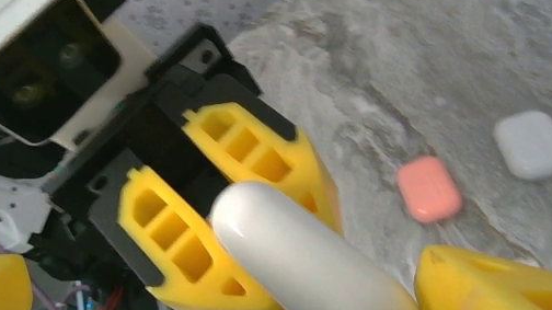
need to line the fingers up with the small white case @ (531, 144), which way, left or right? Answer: Right
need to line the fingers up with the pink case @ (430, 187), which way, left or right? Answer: Right
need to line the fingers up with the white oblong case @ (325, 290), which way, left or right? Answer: Right
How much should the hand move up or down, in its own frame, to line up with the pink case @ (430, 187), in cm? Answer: Down 15.1 centimeters
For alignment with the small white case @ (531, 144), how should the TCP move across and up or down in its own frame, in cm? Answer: Right 25.9 centimeters, then down 10.3 centimeters
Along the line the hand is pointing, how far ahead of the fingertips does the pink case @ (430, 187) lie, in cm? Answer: 24.0 centimeters
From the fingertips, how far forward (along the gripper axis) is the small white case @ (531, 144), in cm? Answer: 23.3 centimeters
